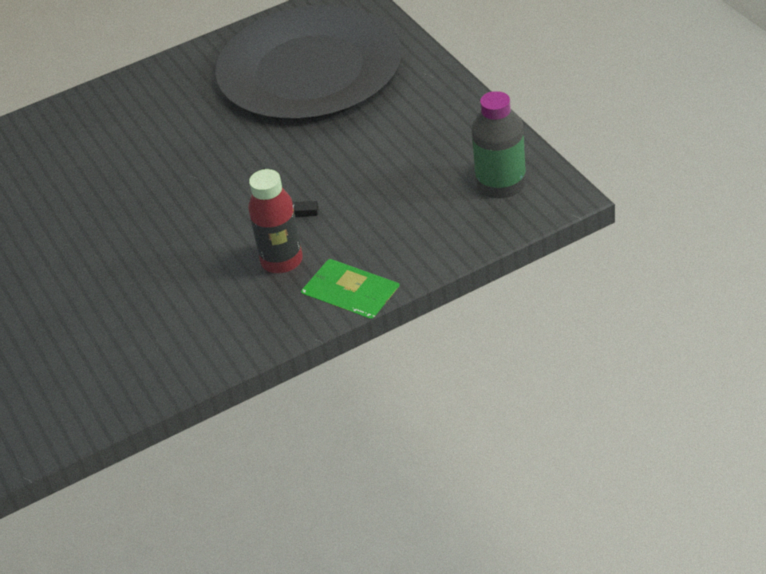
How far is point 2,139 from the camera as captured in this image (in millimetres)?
1759

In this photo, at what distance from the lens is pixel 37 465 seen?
1.400 meters

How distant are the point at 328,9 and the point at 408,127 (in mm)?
243

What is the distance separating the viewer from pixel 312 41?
1825mm

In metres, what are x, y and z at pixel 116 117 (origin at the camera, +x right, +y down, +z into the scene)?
(-0.309, -0.197, 1.765)

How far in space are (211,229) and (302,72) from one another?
273 millimetres

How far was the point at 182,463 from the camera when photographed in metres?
2.581

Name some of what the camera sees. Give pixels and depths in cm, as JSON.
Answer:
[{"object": "card", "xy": [350, 288], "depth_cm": 151.9}, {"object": "bottle", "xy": [498, 147], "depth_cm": 154.5}]

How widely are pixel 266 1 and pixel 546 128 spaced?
32.51 inches

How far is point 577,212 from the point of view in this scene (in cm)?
156.5

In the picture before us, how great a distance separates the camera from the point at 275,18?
1.849m

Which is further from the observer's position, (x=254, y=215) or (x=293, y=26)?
(x=293, y=26)

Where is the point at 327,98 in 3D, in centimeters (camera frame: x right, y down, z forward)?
(-6.3, -21.6, 173.5)

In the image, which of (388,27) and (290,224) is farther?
(388,27)

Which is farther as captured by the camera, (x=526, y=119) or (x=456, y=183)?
(x=526, y=119)

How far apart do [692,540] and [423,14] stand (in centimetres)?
153.6

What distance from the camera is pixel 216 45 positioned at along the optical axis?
6.061ft

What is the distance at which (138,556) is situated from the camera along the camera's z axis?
8.046 ft
